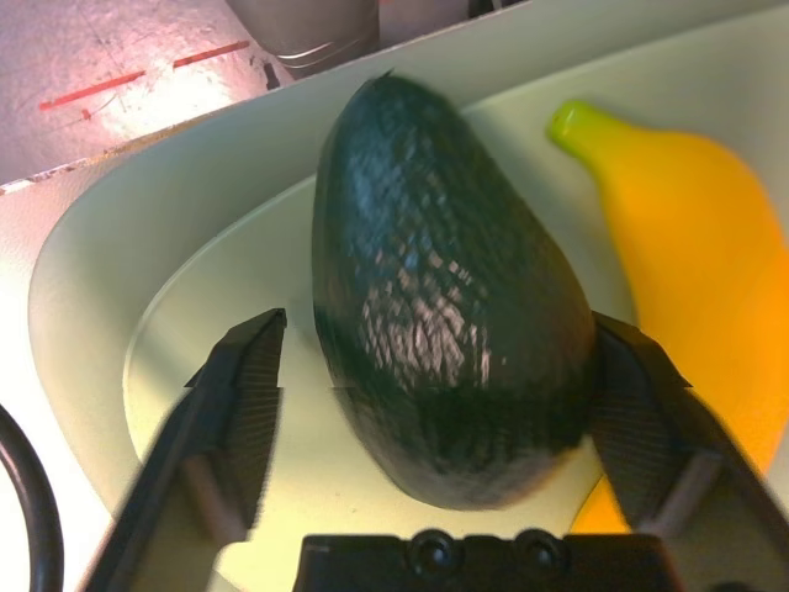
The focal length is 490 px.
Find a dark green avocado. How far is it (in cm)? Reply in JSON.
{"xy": [445, 345], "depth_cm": 9.1}
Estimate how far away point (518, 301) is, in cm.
9.2
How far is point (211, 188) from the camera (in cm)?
13.1
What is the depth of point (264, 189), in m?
0.132
